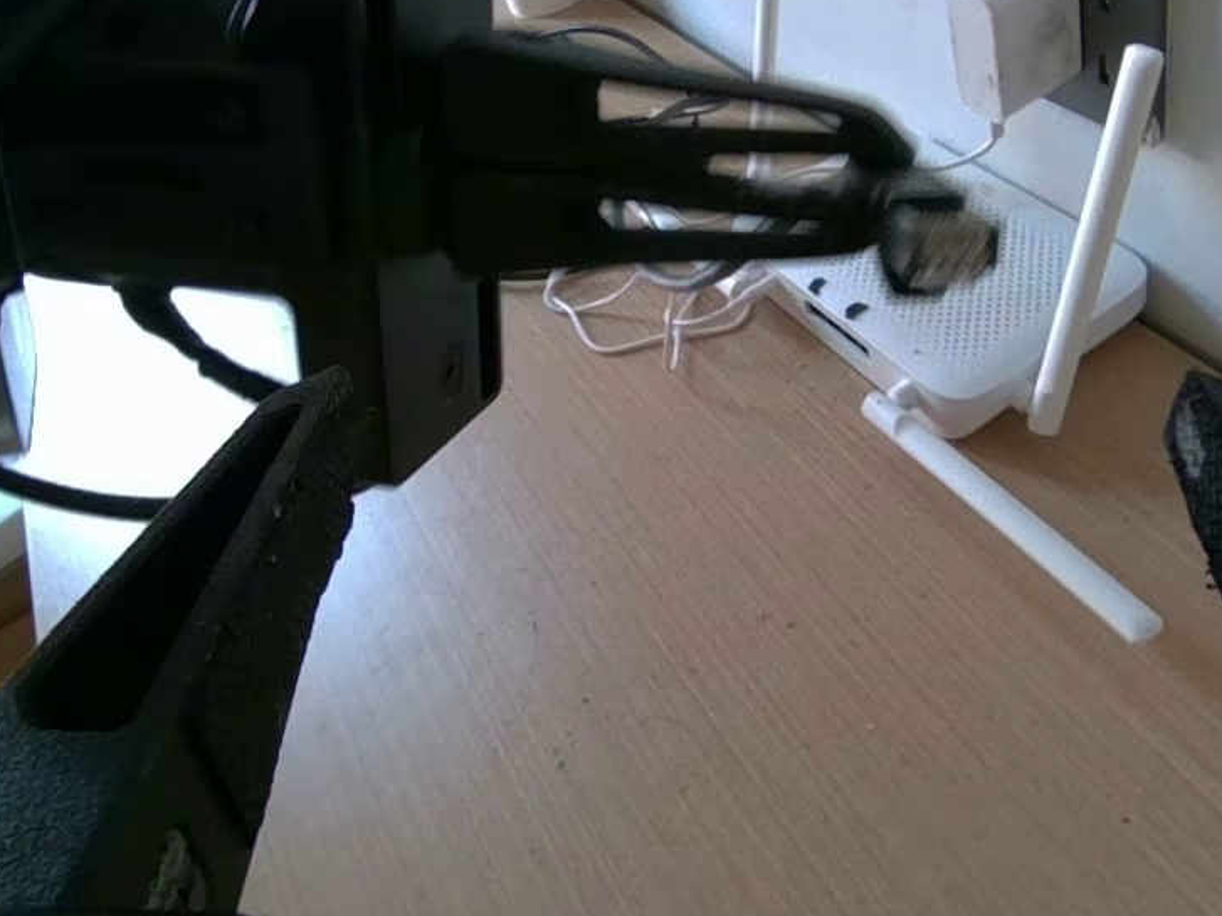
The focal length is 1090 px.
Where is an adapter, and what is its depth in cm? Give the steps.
Location: (1012, 27)
Endpoints: (952, 34), (1082, 30)
Span in pixels = √((1082 − 952)² + (34 − 30)²) = 130 px
Real span ≈ 5.2 cm
Depth = focal length × real span / span in pixels = 1090 × 5.2 / 130 = 43.6 cm
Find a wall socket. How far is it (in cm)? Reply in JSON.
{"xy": [1120, 7], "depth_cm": 41.5}
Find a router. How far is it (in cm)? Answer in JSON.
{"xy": [980, 316], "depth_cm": 49.6}
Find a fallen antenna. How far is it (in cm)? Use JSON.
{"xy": [1012, 518], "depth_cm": 43.6}
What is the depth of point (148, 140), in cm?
16.0
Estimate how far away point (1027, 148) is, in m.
0.52
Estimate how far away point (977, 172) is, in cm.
55.9
